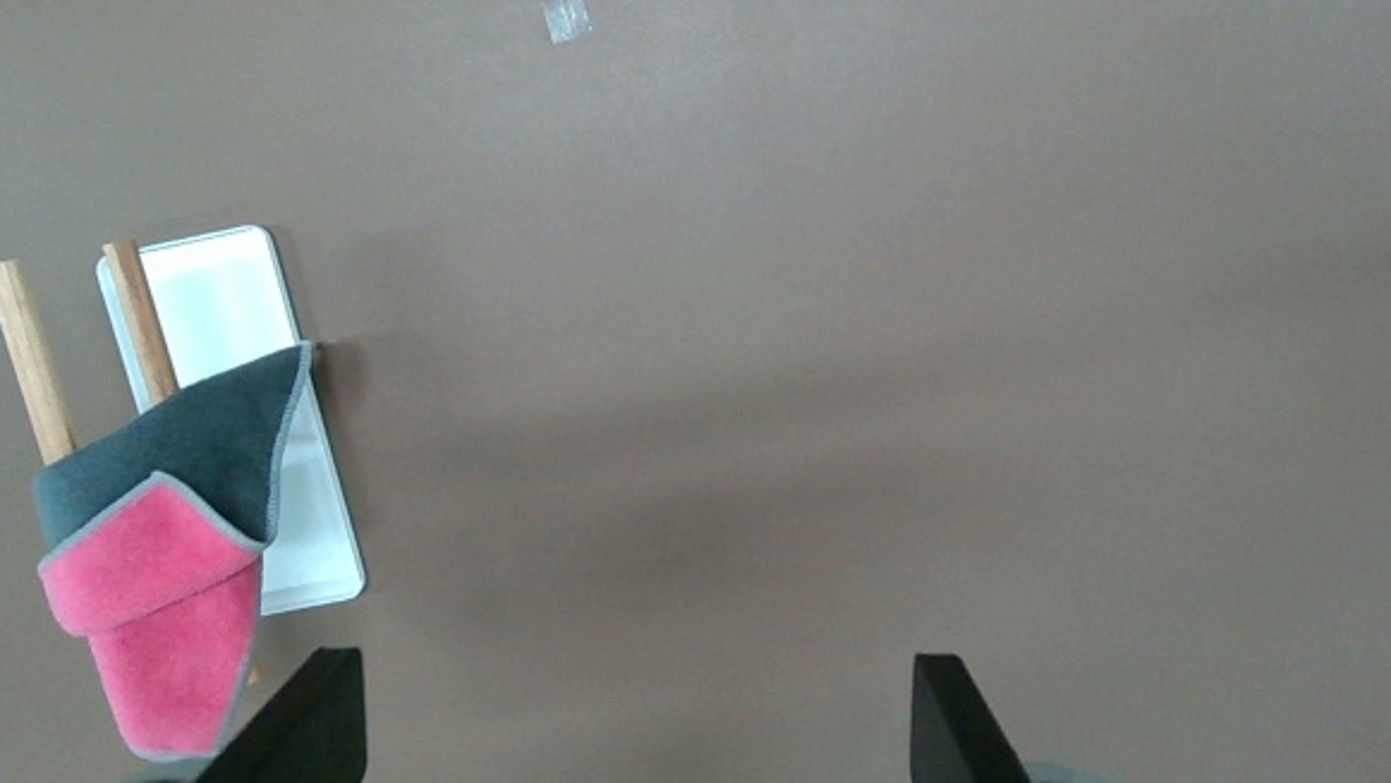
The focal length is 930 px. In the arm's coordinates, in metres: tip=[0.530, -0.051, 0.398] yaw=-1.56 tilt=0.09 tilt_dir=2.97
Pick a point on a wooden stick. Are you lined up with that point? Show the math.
Wooden stick: pixel (5, 274)
Where the gripper would land: (695, 305)
Error right in the picture ~ -0.274 m
Error up in the picture ~ 0.048 m
Picture right, in the arm's axes = (cos(yaw), sin(yaw)) = (cos(-1.56), sin(-1.56)) = (0.011, -1.000)
Picture up, in the arm's axes = (-sin(yaw), cos(yaw)) = (1.000, 0.011)
Move = error right * picture right + error up * picture up = -0.274 * (0.011, -1.000) + 0.048 * (1.000, 0.011) = (0.045, 0.275) m
New position = tip + move = (0.530, -0.051) + (0.045, 0.275) = (0.575, 0.224) m
Distance to move = sqrt(0.045**2 + 0.275**2) = 0.279 m
Lined up (within 0.02 m)? 0.279 >= 0.02, so no
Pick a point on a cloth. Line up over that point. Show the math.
Cloth: pixel (159, 518)
Where the gripper would land: (695, 305)
Error right in the picture ~ -0.260 m
Error up in the picture ~ -0.079 m
Picture right, in the arm's axes = (cos(yaw), sin(yaw)) = (cos(-1.56), sin(-1.56)) = (0.011, -1.000)
Picture up, in the arm's axes = (-sin(yaw), cos(yaw)) = (1.000, 0.011)
Move = error right * picture right + error up * picture up = -0.260 * (0.011, -1.000) + (-0.079) * (1.000, 0.011) = (-0.082, 0.259) m
New position = tip + move = (0.530, -0.051) + (-0.082, 0.259) = (0.448, 0.208) m
Distance to move = sqrt((-0.082)**2 + 0.259**2) = 0.272 m
Lined up before the move (within 0.02 m)? 0.272 >= 0.02, so no
